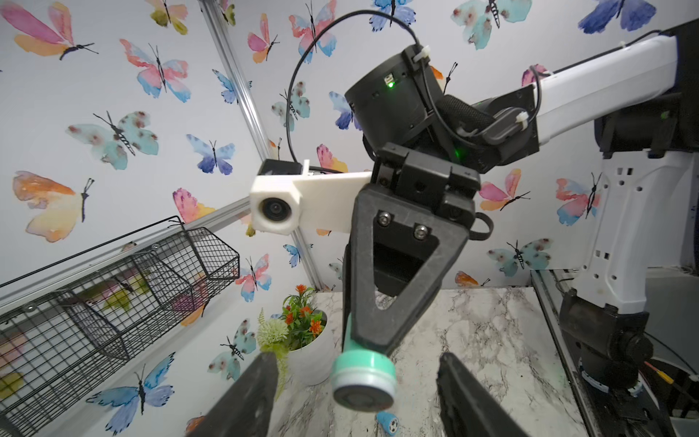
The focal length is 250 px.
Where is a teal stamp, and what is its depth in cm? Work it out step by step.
Location: (363, 378)
Edges: (337, 357), (395, 376)
Apparent size = sqrt((395 - 337)**2 + (376 - 357)**2) = 61 px
Physical size ~ 2.0 cm
Distance = focal length * physical size / apparent size = 250 * 2.0 / 61 = 8.2 cm
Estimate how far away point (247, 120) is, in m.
0.81
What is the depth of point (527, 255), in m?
0.67
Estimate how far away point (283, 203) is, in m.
0.15
